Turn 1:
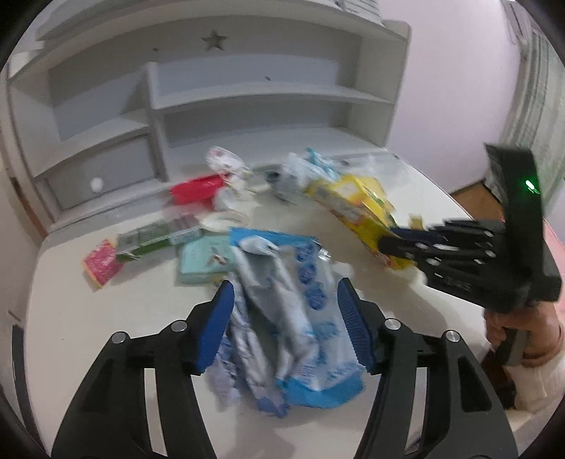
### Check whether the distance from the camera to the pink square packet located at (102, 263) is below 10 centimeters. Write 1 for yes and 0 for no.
0

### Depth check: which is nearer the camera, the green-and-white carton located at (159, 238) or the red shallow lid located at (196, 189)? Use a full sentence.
Comparing how far the green-and-white carton located at (159, 238) and the red shallow lid located at (196, 189) are from the camera, the nearer is the green-and-white carton.

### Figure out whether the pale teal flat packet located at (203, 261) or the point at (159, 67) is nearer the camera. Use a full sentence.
For the point at (159, 67) versus the pale teal flat packet located at (203, 261), closer to the camera is the pale teal flat packet located at (203, 261).

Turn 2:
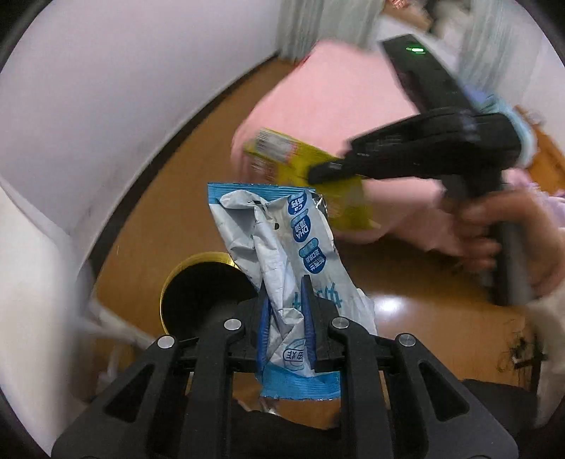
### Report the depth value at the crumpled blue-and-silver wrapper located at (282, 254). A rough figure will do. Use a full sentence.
From the lens, the crumpled blue-and-silver wrapper located at (282, 254) is about 11 centimeters away.

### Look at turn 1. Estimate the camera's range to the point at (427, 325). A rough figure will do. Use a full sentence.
The z-distance from the camera to the point at (427, 325) is 18 centimeters.

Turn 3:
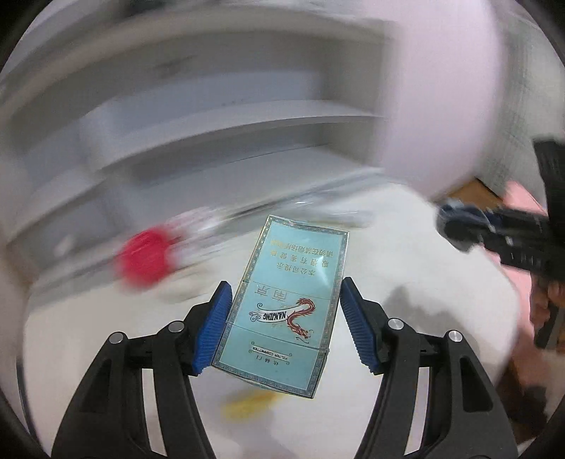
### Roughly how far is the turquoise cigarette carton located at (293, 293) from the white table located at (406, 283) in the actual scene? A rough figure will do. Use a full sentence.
distance from the turquoise cigarette carton located at (293, 293) to the white table located at (406, 283) is roughly 19 centimeters

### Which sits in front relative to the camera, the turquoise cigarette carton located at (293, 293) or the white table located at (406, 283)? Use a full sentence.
Between the white table located at (406, 283) and the turquoise cigarette carton located at (293, 293), the nearer to the camera turns out to be the turquoise cigarette carton.

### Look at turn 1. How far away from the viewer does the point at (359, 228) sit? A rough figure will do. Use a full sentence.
The point at (359, 228) sits 20 centimeters from the camera.

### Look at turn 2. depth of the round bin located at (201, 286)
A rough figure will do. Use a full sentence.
The round bin located at (201, 286) appears at a camera distance of 56 centimeters.

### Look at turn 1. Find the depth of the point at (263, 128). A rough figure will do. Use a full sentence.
Along the camera's viewing axis, the point at (263, 128) is 46 centimeters out.

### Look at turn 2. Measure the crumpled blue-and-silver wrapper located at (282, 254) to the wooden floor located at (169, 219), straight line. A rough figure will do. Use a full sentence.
The wooden floor located at (169, 219) lies at a distance from the crumpled blue-and-silver wrapper located at (282, 254) of about 84 centimeters.

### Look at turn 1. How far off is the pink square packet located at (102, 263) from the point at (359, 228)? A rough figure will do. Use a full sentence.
The distance of the point at (359, 228) from the pink square packet located at (102, 263) is about 28 centimeters.

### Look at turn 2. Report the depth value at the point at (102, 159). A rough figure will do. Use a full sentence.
The range from the camera to the point at (102, 159) is 54 centimeters.

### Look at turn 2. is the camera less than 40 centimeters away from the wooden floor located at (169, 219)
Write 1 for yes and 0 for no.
0

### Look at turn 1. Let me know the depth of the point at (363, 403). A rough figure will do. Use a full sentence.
Seen from the camera, the point at (363, 403) lies at a depth of 13 centimeters.

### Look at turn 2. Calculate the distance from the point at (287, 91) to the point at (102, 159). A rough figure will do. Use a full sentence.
The straight-line distance between the point at (287, 91) and the point at (102, 159) is 67 centimeters.

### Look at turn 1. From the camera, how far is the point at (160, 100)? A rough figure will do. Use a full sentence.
The scene depth at the point at (160, 100) is 27 centimeters.

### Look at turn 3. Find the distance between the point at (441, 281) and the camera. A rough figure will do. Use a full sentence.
Relative to the camera, the point at (441, 281) sits at a depth of 23 centimeters.

